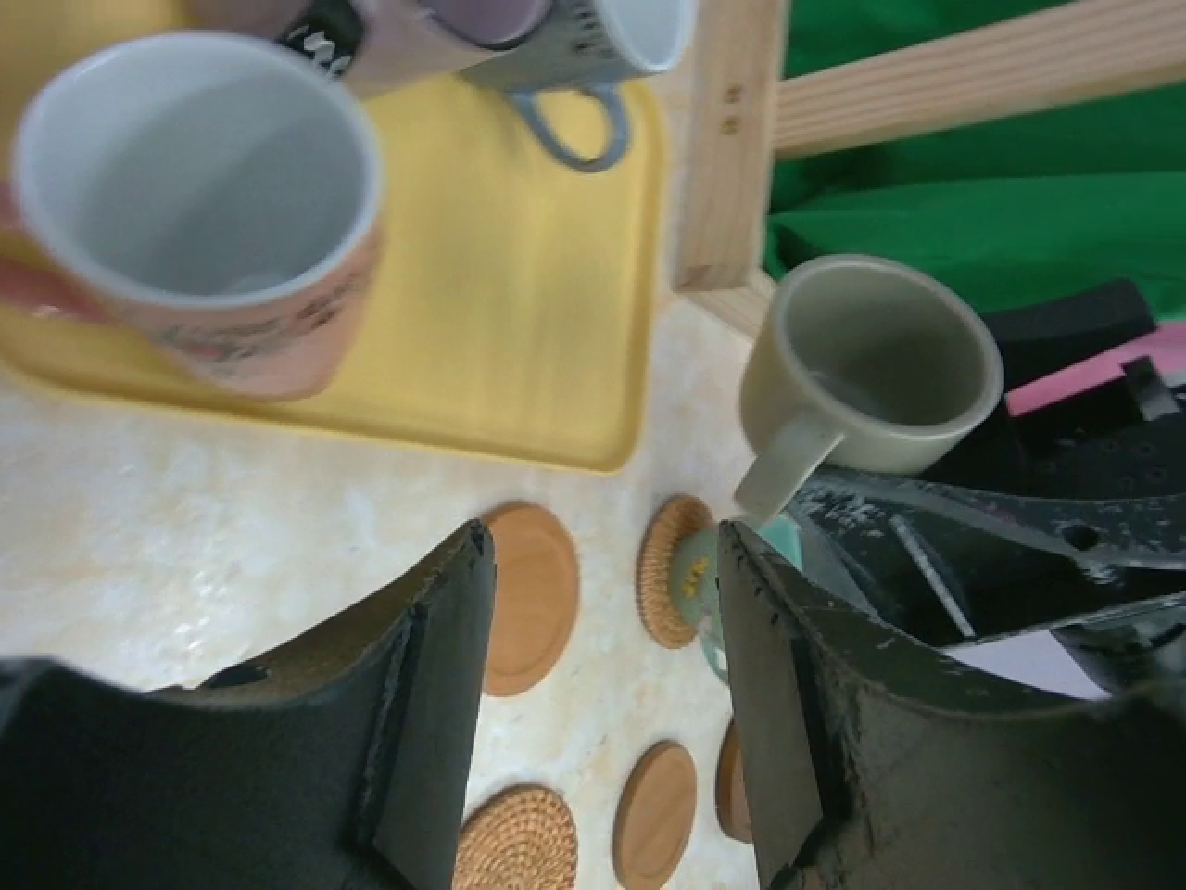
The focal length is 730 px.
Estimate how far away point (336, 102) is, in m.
0.160
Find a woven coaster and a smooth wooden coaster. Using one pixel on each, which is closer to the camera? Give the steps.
Woven coaster: at (686, 514), depth: about 46.7 cm
Smooth wooden coaster: at (538, 594), depth: about 35.4 cm
Compare the depths: 35.4 < 46.7
Closer: smooth wooden coaster
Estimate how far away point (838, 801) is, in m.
0.071
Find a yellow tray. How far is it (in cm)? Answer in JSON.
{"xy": [504, 342], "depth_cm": 33.6}
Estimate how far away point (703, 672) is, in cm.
50.7
